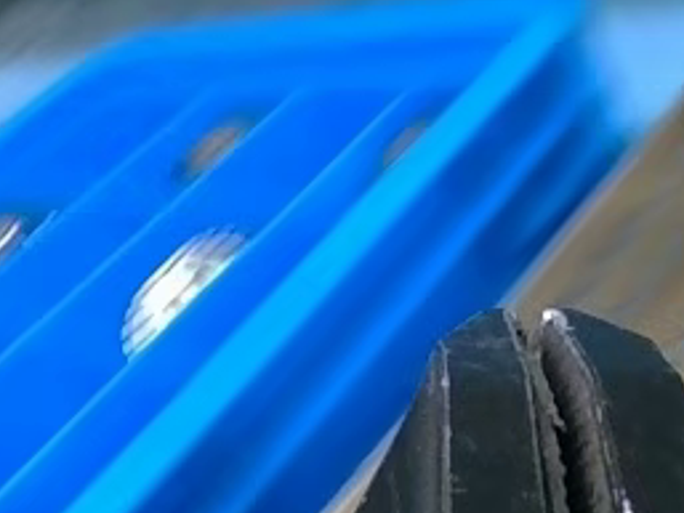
Query: Estimate how far from the lens the blue tray near <110, 392> is.
Result: approx. 9.7 in
Query: Looking at this photo, would you say pixel <6, 179> is nearer to the camera than pixel <488, 293>? (Y/N)
Result: N
Query: Compute the depth of pixel <664, 320> in camera coordinates.
Result: approx. 9.1 in
Query: Please tell me the depth of pixel <488, 70> as seen from the camera.
Result: approx. 9.7 in
